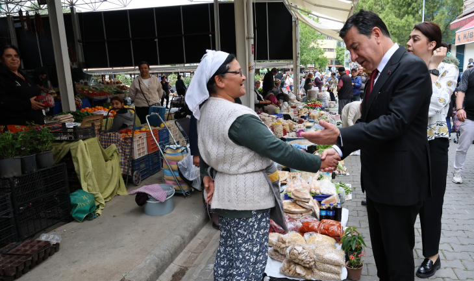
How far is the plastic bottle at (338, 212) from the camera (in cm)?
409.4
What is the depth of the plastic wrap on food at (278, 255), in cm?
338.0
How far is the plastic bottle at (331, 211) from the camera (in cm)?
404.7
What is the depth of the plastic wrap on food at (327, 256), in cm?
306.1
